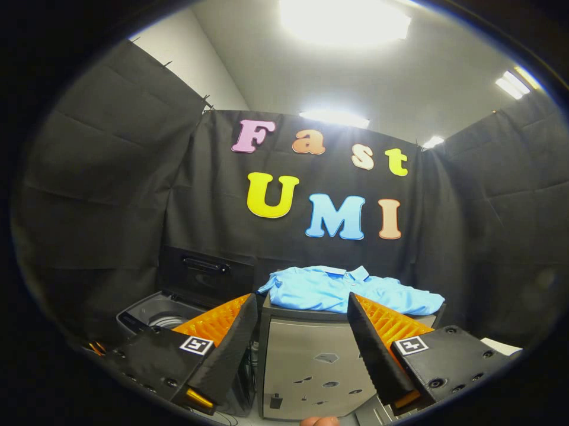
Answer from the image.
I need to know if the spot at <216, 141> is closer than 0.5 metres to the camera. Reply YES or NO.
NO
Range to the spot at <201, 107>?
~1.26 metres
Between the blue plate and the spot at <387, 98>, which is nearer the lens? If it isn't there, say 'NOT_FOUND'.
NOT_FOUND
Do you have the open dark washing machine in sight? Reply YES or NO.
YES
